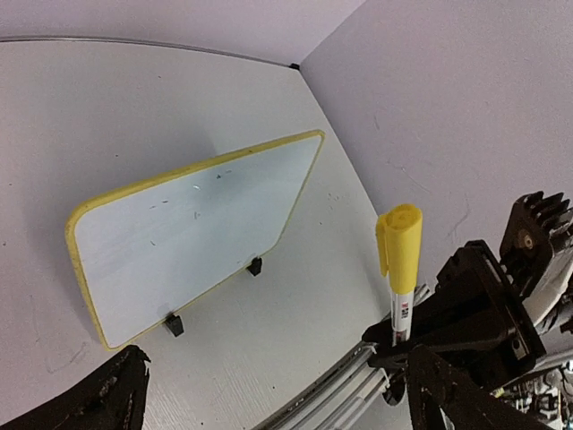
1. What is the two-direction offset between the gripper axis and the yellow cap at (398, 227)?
right: 3.6 centimetres / up: 4.5 centimetres
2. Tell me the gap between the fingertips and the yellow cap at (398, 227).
5.9 centimetres
